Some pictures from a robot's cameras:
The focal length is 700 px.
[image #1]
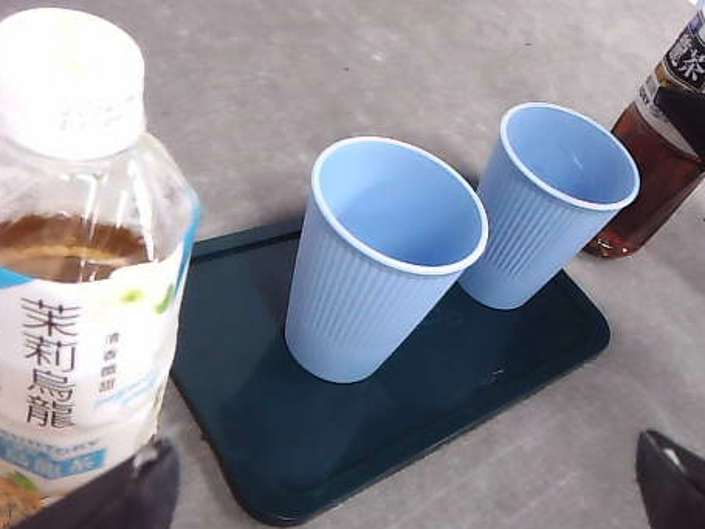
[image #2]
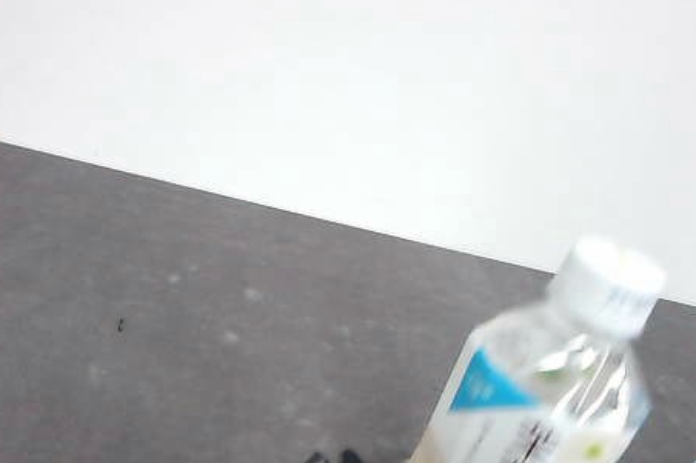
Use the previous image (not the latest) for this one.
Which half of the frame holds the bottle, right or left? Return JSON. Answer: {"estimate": "left"}
